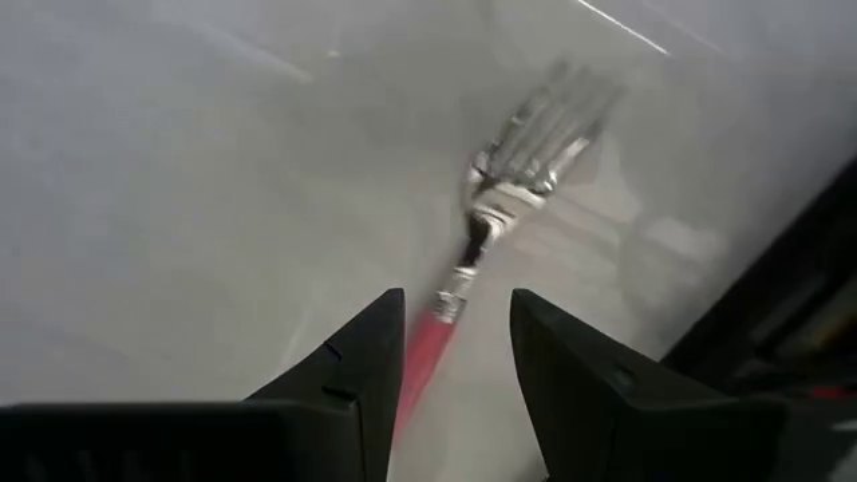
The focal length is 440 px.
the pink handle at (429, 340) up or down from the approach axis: down
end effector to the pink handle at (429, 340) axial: 5.9 cm
